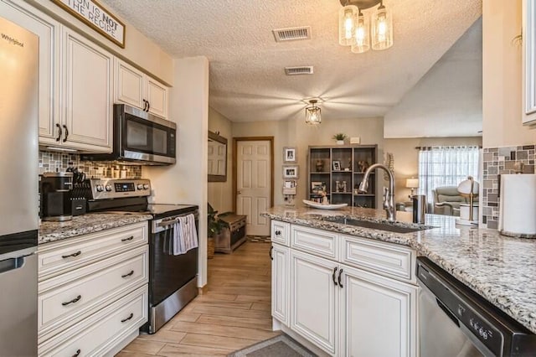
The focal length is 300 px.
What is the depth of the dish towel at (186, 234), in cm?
266.2
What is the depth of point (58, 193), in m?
1.889
